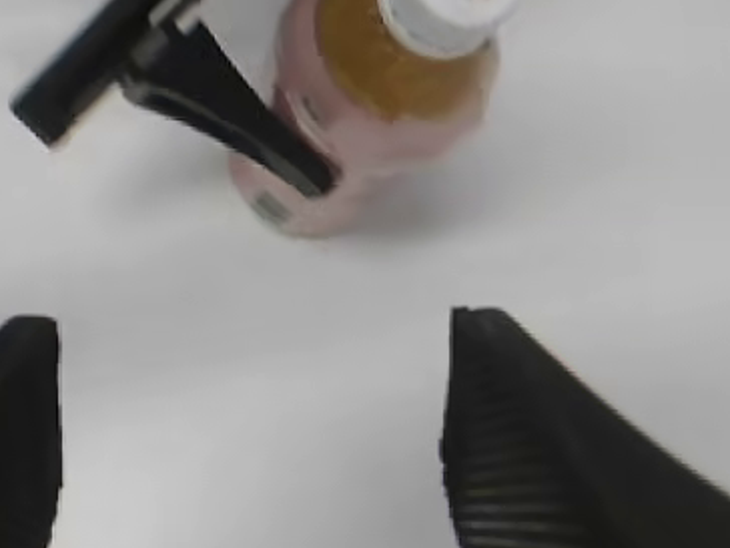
Depth estimate for the spot at (309, 318), please.
424 millimetres
Which one is closer to the lens, the spot at (484, 476) or the bottle @ (382, 99), in this image?
the spot at (484, 476)
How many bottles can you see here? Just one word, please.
One
From the camera's point of view, is the spot at (672, 239) or the spot at (339, 45) farther away?
the spot at (672, 239)
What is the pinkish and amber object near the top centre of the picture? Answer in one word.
Bottle
Could you work out the distance between the spot at (484, 476) and the bottle @ (382, 99)?
166 millimetres
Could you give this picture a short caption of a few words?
Capped bottle lying on a white surface
